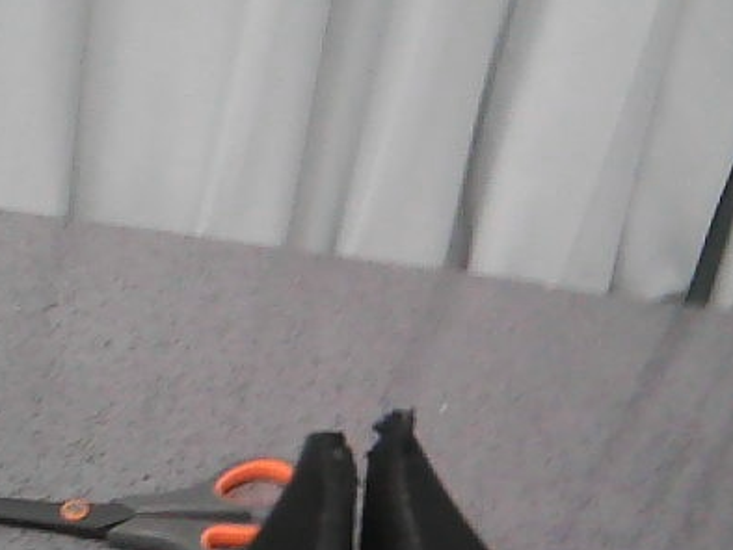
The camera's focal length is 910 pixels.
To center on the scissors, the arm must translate left.
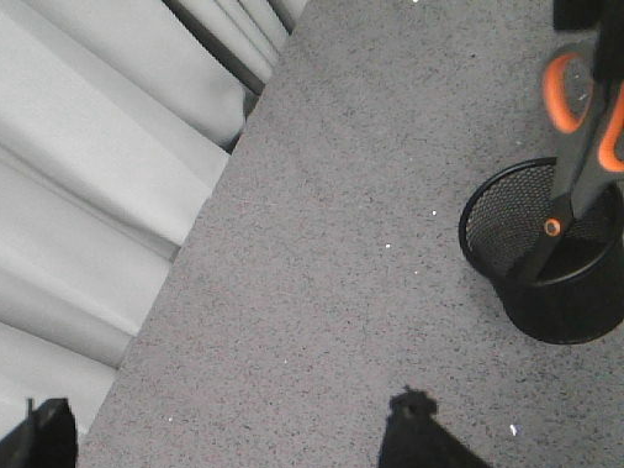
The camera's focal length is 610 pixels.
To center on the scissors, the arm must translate right.
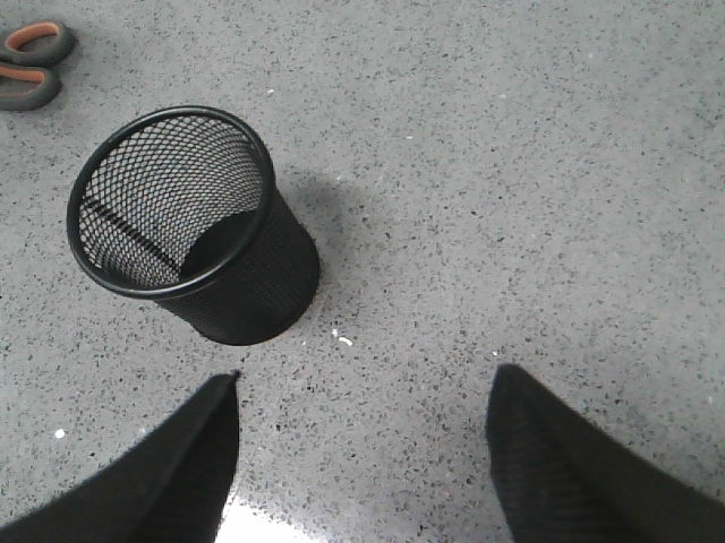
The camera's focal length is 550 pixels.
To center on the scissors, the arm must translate left.
